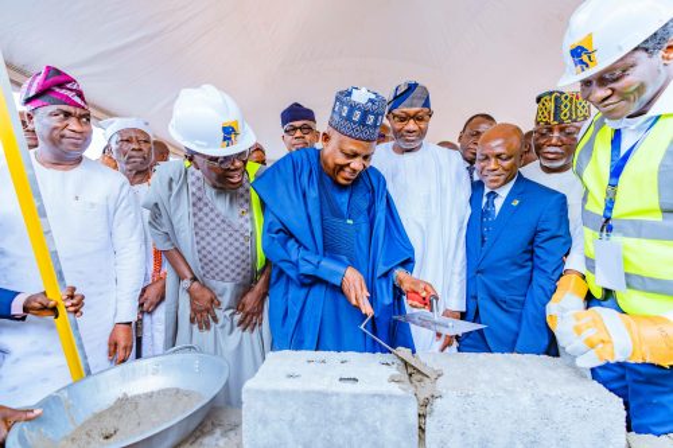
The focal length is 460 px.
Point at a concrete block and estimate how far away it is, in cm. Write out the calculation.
Position in the image: (329, 402)
Opposite edges: (244, 400), (416, 404)
Apparent size = √((416 - 244)² + (404 - 400)²) = 172 px
True size ≈ 36.1 cm
Distance from the camera = focal length × true size / apparent size = 460 × 36.1 / 172 = 96.5 cm
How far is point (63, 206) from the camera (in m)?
1.583
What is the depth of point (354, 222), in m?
1.607
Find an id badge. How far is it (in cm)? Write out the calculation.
Position in the image: (610, 263)
Opposite edges: (606, 234), (614, 289)
Apparent size = √((614 - 606)² + (289 - 234)²) = 56 px
True size ≈ 14.1 cm
Distance from the camera = focal length × true size / apparent size = 460 × 14.1 / 56 = 115.8 cm
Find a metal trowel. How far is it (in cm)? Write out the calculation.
Position in the image: (435, 318)
Opposite edges: (393, 316), (483, 327)
Apparent size = √((483 - 393)² + (327 - 316)²) = 91 px
True size ≈ 23.9 cm
Distance from the camera = focal length × true size / apparent size = 460 × 23.9 / 91 = 120.8 cm
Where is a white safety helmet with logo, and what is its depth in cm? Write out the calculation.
Position in the image: (209, 123)
Opposite edges: (175, 104), (251, 145)
Apparent size = √((251 - 175)² + (145 - 104)²) = 86 px
True size ≈ 30.3 cm
Distance from the camera = focal length × true size / apparent size = 460 × 30.3 / 86 = 162.1 cm
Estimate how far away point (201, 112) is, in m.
1.597
